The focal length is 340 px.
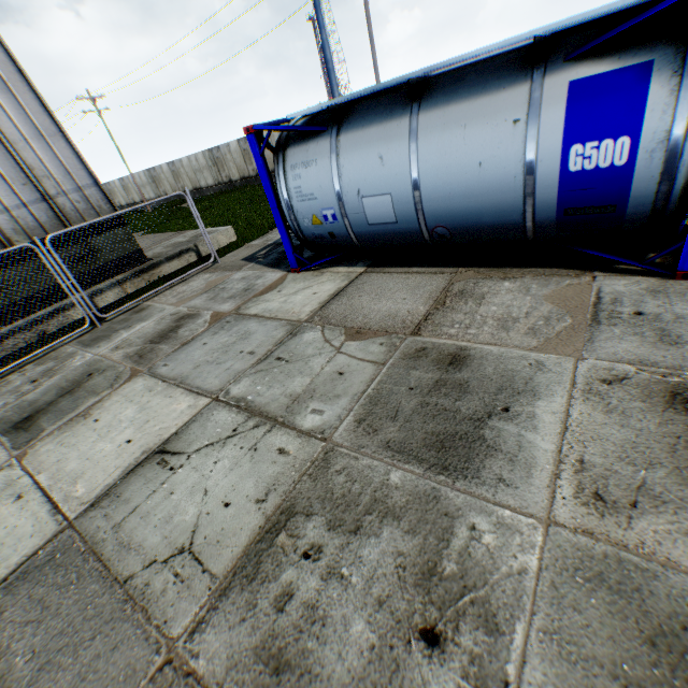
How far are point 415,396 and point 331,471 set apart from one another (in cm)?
123

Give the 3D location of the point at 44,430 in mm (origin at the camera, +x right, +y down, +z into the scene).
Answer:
(-4382, 1267, 5035)

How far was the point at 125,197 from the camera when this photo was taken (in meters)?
42.0

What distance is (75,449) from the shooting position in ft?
14.6

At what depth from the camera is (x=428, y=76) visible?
208 inches

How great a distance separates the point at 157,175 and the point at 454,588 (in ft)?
144

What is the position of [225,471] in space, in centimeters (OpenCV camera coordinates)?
(-122, 131, 354)

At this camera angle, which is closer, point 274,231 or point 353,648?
point 353,648

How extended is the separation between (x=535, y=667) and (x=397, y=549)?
37.5 inches

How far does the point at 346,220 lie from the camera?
261 inches

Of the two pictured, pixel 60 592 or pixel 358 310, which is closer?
pixel 60 592

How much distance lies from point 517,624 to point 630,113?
506 cm

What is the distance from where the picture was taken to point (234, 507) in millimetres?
3143

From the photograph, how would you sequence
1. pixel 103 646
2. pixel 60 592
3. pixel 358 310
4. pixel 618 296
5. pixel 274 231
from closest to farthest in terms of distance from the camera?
pixel 103 646
pixel 60 592
pixel 618 296
pixel 358 310
pixel 274 231

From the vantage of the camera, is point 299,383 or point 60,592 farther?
point 299,383

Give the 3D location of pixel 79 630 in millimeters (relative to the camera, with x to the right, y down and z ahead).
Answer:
(-1987, 2149, 2580)

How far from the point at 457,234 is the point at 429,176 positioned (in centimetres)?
105

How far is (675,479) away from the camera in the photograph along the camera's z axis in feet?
8.03

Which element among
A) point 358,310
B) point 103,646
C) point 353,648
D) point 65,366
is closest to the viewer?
point 353,648

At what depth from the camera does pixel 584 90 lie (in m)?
3.98

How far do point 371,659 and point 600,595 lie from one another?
1.41 metres

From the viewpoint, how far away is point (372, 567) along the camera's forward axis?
8.05 ft

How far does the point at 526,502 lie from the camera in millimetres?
2564
